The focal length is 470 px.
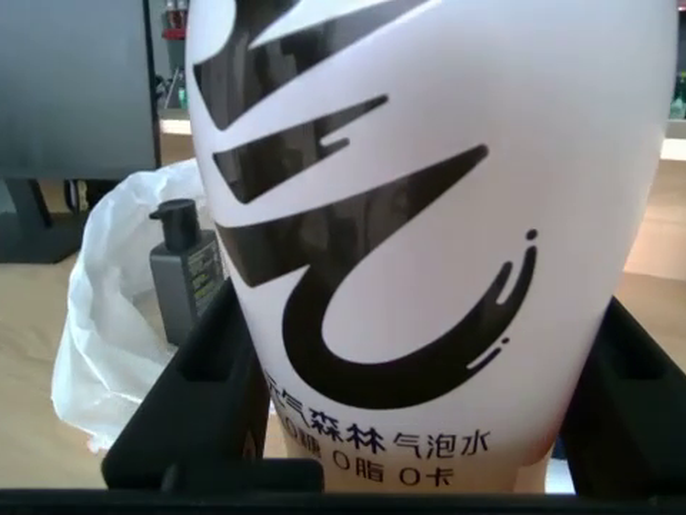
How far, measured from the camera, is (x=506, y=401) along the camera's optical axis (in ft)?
0.237

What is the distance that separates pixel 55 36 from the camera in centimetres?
66.1

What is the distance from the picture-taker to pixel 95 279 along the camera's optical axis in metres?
0.413

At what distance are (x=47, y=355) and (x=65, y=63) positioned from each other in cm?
43.0

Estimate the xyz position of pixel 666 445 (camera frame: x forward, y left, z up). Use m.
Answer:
(0.064, -0.046, -0.027)

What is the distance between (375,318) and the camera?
0.065m

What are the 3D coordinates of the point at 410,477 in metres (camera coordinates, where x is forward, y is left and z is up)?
(0.080, -0.012, -0.038)

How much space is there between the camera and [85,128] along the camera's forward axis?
2.254 feet

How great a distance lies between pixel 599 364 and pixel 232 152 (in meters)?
0.070

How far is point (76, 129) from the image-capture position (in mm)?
690

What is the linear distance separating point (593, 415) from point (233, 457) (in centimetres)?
6.0

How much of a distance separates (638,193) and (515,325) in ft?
0.081

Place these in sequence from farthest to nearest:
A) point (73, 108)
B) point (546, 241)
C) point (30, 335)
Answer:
point (73, 108), point (30, 335), point (546, 241)

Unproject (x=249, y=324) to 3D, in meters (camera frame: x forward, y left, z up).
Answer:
(0.082, 0.016, -0.011)

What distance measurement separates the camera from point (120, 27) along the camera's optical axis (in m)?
0.637

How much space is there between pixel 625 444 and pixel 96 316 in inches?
16.32

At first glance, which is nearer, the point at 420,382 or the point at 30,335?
the point at 420,382

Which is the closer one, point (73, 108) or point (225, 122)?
point (225, 122)

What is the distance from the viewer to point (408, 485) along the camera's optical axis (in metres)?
0.081

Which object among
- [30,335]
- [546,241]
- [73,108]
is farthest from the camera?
[73,108]

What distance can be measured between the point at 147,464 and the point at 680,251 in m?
0.600

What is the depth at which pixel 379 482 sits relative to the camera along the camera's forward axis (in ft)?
0.270

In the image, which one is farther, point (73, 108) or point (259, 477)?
point (73, 108)
